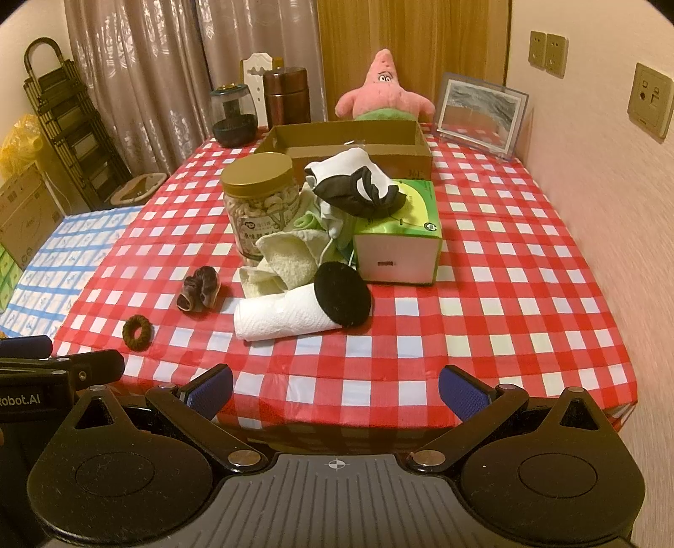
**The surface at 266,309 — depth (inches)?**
Roughly 13.3 in.

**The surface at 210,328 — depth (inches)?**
Roughly 14.2 in.

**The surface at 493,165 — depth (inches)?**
Roughly 23.5 in.

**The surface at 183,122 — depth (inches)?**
Roughly 63.1 in.

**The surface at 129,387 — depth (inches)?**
Roughly 12.1 in.

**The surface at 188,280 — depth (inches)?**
Roughly 14.8 in.

